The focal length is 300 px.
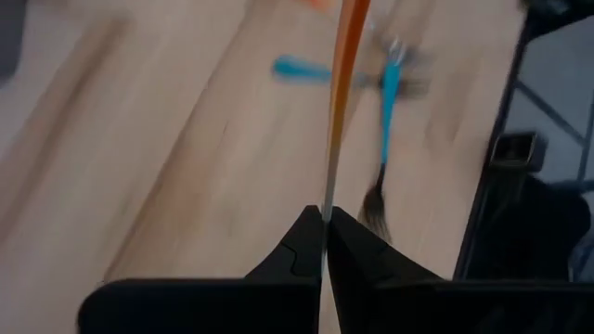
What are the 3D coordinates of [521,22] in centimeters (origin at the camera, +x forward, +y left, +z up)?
(43.4, -32.5, 21.6)

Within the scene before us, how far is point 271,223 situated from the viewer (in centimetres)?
27.2

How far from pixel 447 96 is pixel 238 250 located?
304mm

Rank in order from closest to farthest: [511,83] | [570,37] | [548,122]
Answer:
[511,83], [548,122], [570,37]

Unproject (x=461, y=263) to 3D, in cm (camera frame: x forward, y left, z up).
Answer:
(36.2, -19.7, -11.2)

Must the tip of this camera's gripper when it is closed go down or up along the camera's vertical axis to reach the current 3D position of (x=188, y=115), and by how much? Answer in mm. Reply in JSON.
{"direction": "up", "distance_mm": 65}

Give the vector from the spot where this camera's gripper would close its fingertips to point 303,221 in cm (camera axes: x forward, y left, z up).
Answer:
(-2.0, 0.9, 0.4)

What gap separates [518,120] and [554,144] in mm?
89

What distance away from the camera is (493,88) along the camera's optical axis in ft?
1.316

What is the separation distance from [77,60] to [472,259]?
1.473 feet

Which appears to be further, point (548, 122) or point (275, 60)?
point (548, 122)

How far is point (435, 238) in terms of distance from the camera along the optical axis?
34.8 cm

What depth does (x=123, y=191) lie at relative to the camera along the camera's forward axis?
8.93 inches

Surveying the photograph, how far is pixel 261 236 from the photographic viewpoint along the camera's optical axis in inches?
10.53

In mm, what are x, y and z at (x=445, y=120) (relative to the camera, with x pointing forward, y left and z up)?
(363, -179, 61)

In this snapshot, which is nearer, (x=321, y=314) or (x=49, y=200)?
(x=49, y=200)

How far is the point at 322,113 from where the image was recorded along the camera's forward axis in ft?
0.978

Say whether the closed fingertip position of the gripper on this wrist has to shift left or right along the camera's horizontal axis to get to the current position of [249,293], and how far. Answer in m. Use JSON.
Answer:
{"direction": "left", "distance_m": 0.016}

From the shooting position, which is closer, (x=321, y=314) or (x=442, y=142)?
(x=321, y=314)

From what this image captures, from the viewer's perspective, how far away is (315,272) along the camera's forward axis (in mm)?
61

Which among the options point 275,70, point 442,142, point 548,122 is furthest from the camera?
point 548,122

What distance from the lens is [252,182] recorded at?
267mm

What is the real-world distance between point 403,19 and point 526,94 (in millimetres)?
234

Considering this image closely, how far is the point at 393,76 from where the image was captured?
33.1 cm

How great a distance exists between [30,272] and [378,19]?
382mm

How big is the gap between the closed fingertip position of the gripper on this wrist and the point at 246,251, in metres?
0.170

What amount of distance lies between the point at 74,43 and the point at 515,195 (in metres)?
0.505
